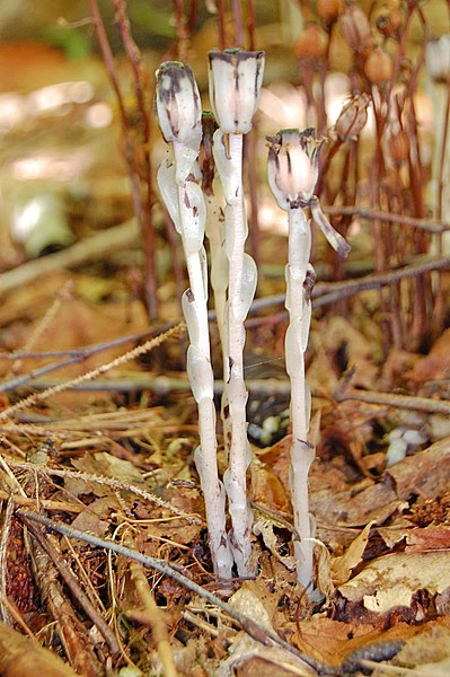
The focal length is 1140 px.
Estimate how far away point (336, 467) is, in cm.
41.5
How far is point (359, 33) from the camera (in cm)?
42.9
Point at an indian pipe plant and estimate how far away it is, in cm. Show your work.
Location: (237, 284)
Edges: (223, 54), (250, 573)
Apparent size = sqrt((250 - 223)^2 + (573 - 54)^2) = 520 px
Actual size: about 14.8 cm
Depth = focal length * actual size / apparent size = 1140 * 14.8 / 520 = 32.4 cm
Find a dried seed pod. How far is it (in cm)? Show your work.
Location: (293, 166)
Edges: (290, 208), (296, 130)
Apparent size = sqrt((296 - 290)^2 + (208 - 130)^2) = 78 px
Actual size: about 2.1 cm
Depth = focal length * actual size / apparent size = 1140 * 2.1 / 78 = 30.7 cm
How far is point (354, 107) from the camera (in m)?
0.401
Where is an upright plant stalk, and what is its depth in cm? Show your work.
Location: (240, 284)
Edges: (236, 50), (240, 573)
Apparent size = sqrt((240 - 236)^2 + (573 - 50)^2) = 523 px
Actual size: about 14.7 cm
Depth = focal length * actual size / apparent size = 1140 * 14.7 / 523 = 32.0 cm
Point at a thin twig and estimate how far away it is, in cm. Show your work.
Location: (182, 580)
Edges: (19, 510), (333, 670)
Apparent size = sqrt((333 - 19)^2 + (670 - 510)^2) = 352 px
Actual size: about 10.2 cm
Depth = focal length * actual size / apparent size = 1140 * 10.2 / 352 = 33.0 cm
